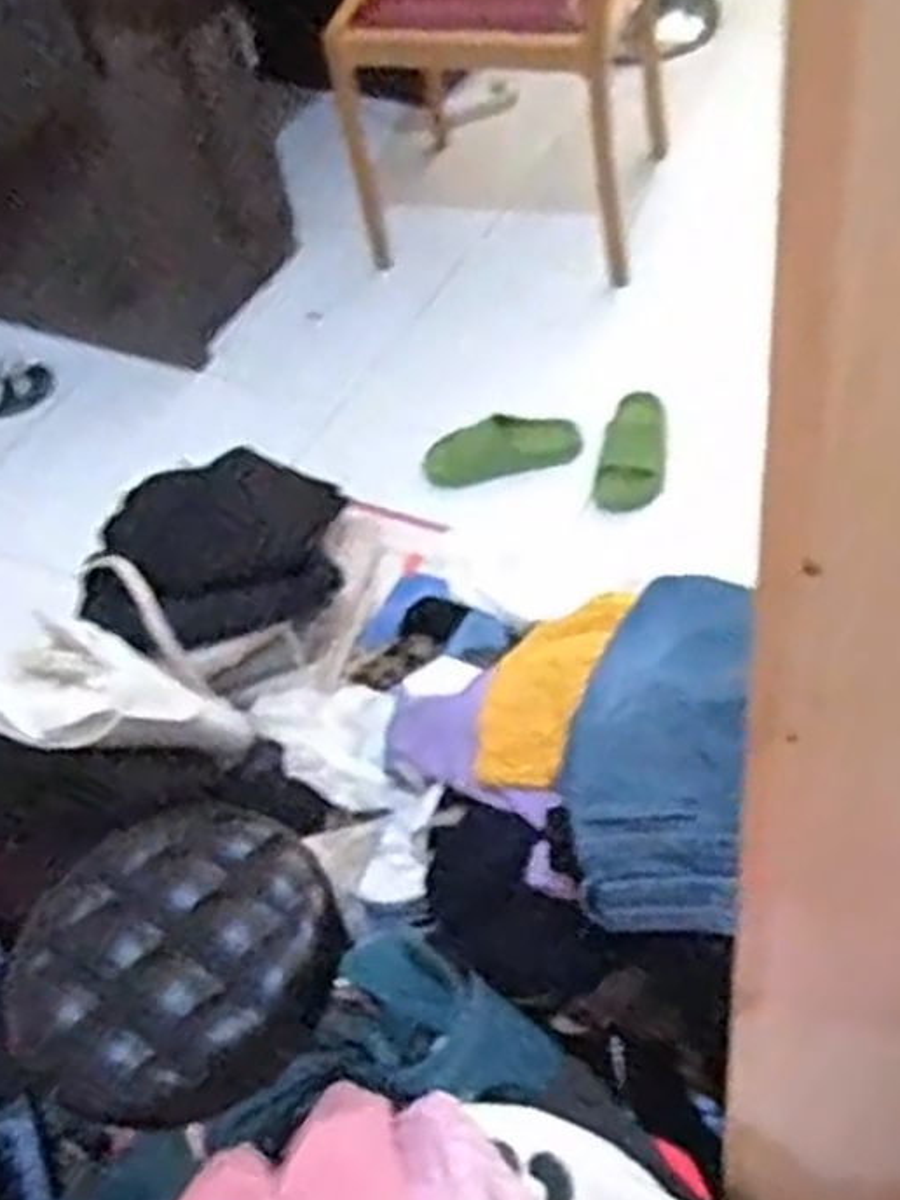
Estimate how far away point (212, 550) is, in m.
1.702
